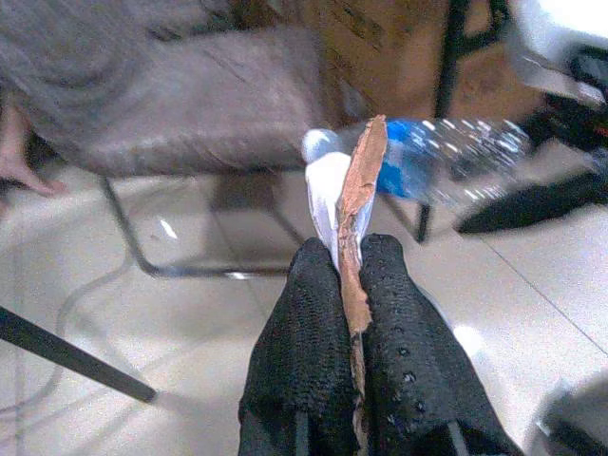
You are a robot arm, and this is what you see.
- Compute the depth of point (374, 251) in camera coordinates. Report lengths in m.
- About 0.081m.
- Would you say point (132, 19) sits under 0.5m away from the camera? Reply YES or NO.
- NO.
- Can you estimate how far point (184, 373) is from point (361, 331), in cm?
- About 84.1cm.
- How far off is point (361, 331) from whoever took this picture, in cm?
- About 6.5cm.
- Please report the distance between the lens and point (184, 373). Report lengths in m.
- About 0.809m.
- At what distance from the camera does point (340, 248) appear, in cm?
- About 8.0cm.
